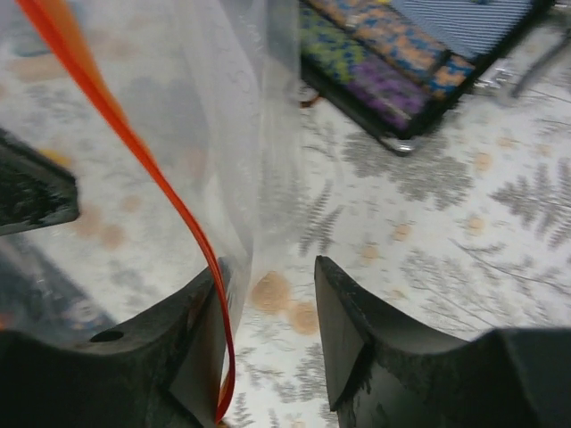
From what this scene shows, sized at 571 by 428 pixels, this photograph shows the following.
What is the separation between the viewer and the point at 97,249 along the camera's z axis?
0.394 m

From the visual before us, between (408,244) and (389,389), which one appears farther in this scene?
(408,244)

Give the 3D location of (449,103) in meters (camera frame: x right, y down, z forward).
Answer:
(0.136, -0.092, 0.325)

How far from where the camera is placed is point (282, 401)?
333 mm

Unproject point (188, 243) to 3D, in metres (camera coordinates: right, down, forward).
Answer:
(-0.096, 0.030, 0.379)

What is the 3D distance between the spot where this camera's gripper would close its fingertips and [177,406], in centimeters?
8.3

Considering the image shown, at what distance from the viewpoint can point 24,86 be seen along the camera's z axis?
0.458 meters

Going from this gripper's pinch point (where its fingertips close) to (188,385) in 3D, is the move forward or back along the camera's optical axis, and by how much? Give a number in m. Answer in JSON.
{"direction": "back", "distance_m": 0.072}

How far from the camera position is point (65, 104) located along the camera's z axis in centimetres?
44.2

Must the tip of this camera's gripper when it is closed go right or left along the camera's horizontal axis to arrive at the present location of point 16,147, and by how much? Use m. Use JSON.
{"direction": "left", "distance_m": 0.074}

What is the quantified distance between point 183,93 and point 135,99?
5.8 cm

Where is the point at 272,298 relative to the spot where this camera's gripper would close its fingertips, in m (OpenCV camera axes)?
(-0.007, 0.057, 0.205)

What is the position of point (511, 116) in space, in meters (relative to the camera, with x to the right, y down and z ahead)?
(0.205, -0.088, 0.353)

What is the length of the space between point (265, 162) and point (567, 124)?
0.273m

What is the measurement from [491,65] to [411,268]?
0.607 ft

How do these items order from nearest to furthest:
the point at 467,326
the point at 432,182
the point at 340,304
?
1. the point at 340,304
2. the point at 467,326
3. the point at 432,182

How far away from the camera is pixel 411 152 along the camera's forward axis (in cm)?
36.2

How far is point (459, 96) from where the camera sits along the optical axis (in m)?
0.324

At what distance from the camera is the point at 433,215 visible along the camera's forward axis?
34.6cm

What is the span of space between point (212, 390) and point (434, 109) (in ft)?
0.980

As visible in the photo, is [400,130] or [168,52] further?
[168,52]

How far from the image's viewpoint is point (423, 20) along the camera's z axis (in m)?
0.359

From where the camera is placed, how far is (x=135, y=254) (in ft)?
1.264

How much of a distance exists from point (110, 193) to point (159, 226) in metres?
0.071

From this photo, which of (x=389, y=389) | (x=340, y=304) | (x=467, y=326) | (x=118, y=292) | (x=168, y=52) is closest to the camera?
(x=389, y=389)

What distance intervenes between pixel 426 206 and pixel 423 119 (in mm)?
76

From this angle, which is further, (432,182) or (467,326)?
(432,182)
